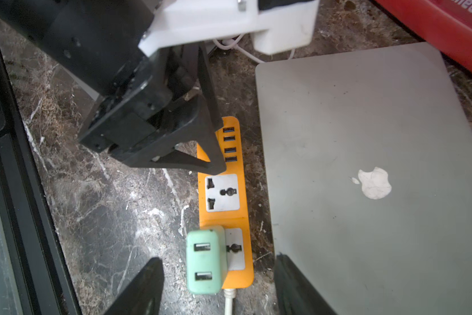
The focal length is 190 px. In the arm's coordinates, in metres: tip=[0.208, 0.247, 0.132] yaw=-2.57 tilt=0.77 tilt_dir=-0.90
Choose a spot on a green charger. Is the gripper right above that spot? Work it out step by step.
Green charger: pixel (206, 249)
Where the gripper would land: (225, 249)
Error right in the image ~ -0.013 m
Error up in the image ~ 0.001 m
Image right, in the arm's axes = (cos(yaw), sin(yaw)) = (cos(-2.57), sin(-2.57)) = (-0.841, -0.541)
Image up, in the arm's axes = (-sin(yaw), cos(yaw)) = (0.541, -0.841)
Move = error right * image right + error up * image up = -0.013 * (-0.841, -0.541) + 0.001 * (0.541, -0.841) = (0.011, 0.006) m
New position = tip + move = (0.208, 0.247) + (0.011, 0.006) = (0.219, 0.253) m
Length of the move = sqrt(0.011**2 + 0.006**2) = 0.013 m
Lined up (within 0.02 m)? 0.013 < 0.02, so yes
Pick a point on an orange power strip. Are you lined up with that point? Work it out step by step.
Orange power strip: pixel (231, 219)
Where the gripper would land: (225, 249)
Error right in the image ~ 0.004 m
Error up in the image ~ 0.021 m
Image right, in the arm's axes = (cos(yaw), sin(yaw)) = (cos(-2.57), sin(-2.57)) = (-0.841, -0.541)
Image up, in the arm's axes = (-sin(yaw), cos(yaw)) = (0.541, -0.841)
Move = error right * image right + error up * image up = 0.004 * (-0.841, -0.541) + 0.021 * (0.541, -0.841) = (0.008, -0.020) m
New position = tip + move = (0.208, 0.247) + (0.008, -0.020) = (0.216, 0.227) m
Length of the move = sqrt(0.008**2 + (-0.020)**2) = 0.022 m
Lined up (within 0.02 m)? 0.022 >= 0.02, so no
